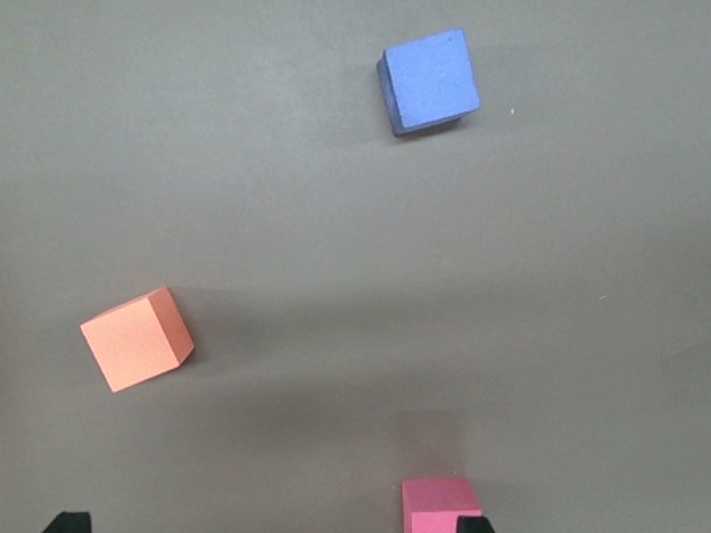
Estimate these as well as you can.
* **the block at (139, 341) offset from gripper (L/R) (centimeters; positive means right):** -13
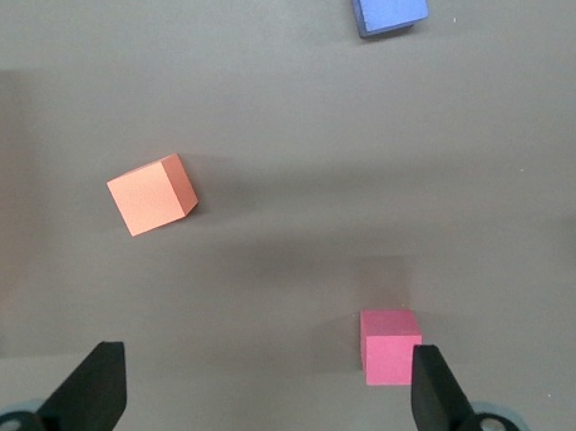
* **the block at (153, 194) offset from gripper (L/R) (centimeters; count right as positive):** -13
